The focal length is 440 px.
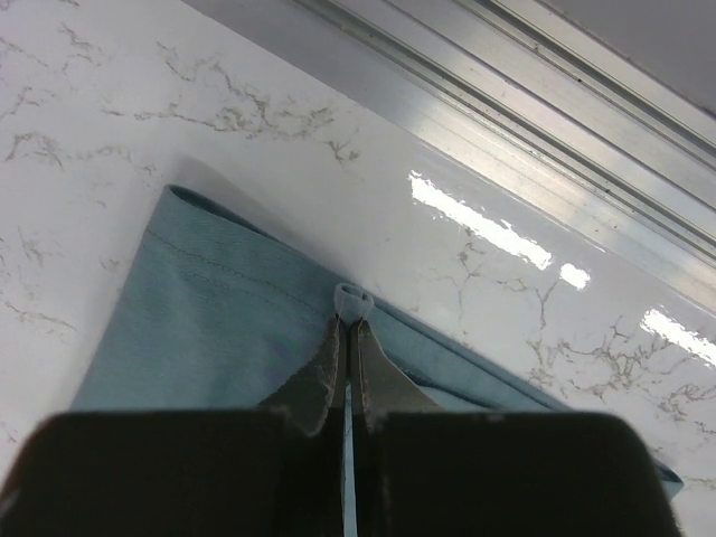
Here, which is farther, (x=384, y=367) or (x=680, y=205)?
(x=680, y=205)

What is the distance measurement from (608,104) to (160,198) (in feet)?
0.63

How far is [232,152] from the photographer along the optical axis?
158 mm

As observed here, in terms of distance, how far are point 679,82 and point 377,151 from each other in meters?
0.14

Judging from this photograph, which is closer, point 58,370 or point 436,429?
point 436,429

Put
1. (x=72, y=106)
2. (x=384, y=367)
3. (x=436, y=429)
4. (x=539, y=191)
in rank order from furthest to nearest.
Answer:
(x=539, y=191) → (x=72, y=106) → (x=384, y=367) → (x=436, y=429)

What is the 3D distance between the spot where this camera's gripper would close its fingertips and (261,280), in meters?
0.04

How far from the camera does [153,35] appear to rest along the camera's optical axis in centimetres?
14.7

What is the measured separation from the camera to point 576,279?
0.557ft

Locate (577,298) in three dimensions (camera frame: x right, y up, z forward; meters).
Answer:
(0.088, -0.011, 0.172)

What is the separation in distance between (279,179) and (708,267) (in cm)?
18.6

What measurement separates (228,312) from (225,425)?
0.480ft

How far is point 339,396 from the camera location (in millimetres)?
89

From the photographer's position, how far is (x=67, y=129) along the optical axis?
15.6cm

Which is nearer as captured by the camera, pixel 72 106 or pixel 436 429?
pixel 436 429

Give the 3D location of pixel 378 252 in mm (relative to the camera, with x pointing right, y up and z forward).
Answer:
(9, 7, 167)

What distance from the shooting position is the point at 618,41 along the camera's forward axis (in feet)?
0.60

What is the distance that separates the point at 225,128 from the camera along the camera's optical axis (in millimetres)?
155

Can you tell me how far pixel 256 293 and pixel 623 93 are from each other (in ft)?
0.59

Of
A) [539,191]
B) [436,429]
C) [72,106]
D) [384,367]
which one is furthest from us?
[539,191]

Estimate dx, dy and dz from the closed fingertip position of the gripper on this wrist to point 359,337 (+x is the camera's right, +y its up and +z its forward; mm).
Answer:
(3, 1, -23)

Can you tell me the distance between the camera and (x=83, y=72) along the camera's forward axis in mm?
151

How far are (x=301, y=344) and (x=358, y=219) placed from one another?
0.06 meters

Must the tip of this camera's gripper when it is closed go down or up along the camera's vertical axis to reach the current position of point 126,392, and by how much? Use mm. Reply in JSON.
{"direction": "down", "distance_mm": 32}

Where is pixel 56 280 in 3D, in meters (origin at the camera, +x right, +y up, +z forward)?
(-0.119, -0.004, 0.173)

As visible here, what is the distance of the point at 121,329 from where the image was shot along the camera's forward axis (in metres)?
0.17

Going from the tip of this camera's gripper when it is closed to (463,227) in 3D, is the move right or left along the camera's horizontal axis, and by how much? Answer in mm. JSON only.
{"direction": "right", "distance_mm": 42}
